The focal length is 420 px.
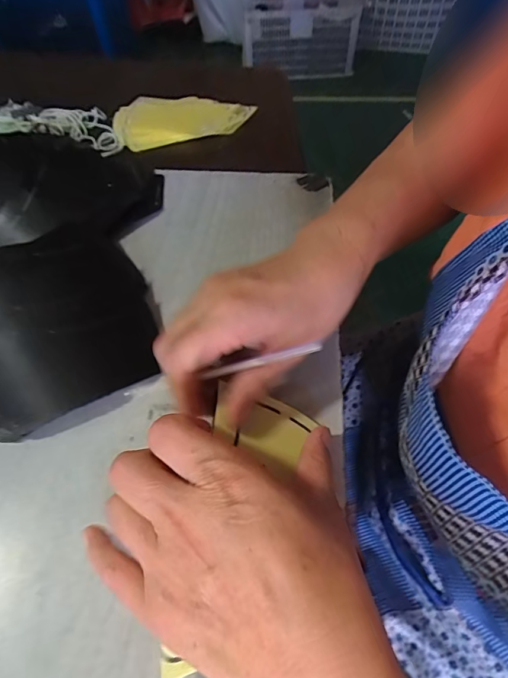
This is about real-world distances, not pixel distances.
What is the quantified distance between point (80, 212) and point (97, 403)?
195mm

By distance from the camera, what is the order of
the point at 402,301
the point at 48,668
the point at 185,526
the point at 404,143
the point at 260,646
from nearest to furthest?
the point at 260,646 < the point at 185,526 < the point at 48,668 < the point at 404,143 < the point at 402,301

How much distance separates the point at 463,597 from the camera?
290 mm

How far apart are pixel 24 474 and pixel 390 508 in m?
0.27

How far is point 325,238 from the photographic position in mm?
261

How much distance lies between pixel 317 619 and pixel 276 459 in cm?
9.8

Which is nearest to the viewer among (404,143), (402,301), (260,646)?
(260,646)

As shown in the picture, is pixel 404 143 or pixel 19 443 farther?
pixel 404 143

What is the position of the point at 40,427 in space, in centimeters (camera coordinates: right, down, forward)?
(-13.7, 5.6, 26.7)

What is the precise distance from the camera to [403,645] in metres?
0.33

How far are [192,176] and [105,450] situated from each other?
295 mm

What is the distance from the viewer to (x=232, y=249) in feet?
1.19

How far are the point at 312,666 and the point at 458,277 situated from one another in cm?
21.4

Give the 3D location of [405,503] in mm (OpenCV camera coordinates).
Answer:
(115, 125, 318)

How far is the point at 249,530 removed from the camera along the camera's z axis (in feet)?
0.55

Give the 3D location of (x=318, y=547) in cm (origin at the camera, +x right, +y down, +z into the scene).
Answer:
(2.6, 8.4, 16.8)

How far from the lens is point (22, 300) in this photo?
0.944ft

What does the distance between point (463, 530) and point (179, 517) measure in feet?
0.47

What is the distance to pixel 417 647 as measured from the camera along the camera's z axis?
0.33m

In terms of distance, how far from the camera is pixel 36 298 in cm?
29.2

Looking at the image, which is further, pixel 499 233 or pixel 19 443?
pixel 19 443

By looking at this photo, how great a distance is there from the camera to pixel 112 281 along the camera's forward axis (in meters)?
0.33
